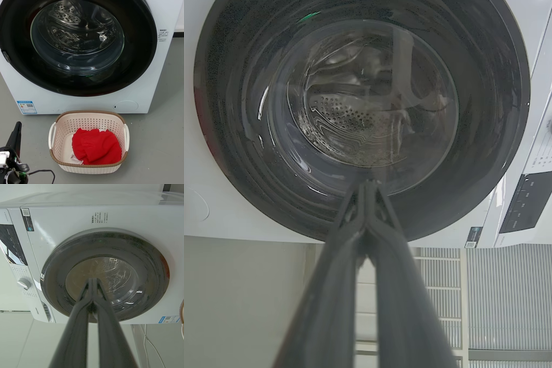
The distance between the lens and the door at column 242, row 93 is 38.7cm.
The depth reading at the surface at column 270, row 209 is 49.3cm.
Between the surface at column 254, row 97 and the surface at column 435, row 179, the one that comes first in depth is the surface at column 254, row 97.
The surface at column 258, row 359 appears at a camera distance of 112.8cm.
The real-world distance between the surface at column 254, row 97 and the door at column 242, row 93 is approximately 1.9cm.
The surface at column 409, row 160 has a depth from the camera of 49.0cm.
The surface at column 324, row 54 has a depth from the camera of 40.7cm.
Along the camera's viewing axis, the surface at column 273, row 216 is 50.1cm out.
